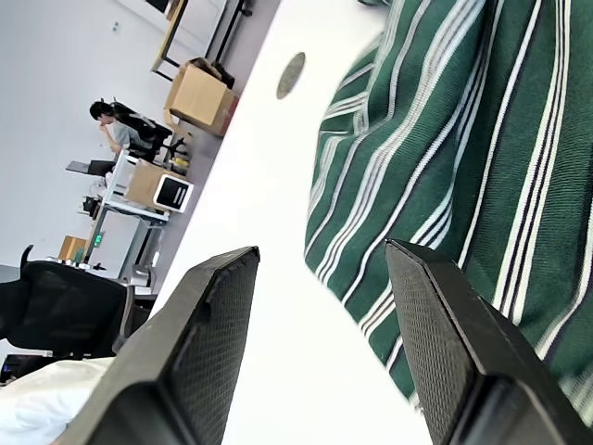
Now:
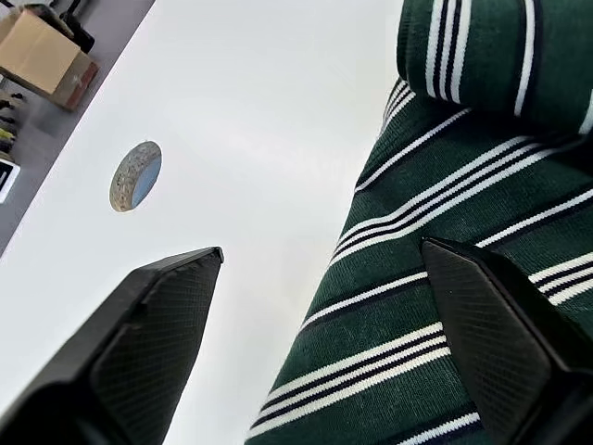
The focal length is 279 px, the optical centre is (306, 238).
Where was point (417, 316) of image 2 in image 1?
moved
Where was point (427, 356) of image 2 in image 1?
moved
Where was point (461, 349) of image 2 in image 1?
on the gripper
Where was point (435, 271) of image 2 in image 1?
on the gripper
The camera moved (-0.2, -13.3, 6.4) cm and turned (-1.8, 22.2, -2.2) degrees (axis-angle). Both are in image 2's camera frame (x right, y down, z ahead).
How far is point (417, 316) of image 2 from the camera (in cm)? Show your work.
Same point in image 1: it moved, so can't triangulate
Estimated depth: about 9.6 cm
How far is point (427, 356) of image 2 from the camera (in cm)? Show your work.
Same point in image 1: it moved, so can't triangulate
Estimated depth: about 8.9 cm
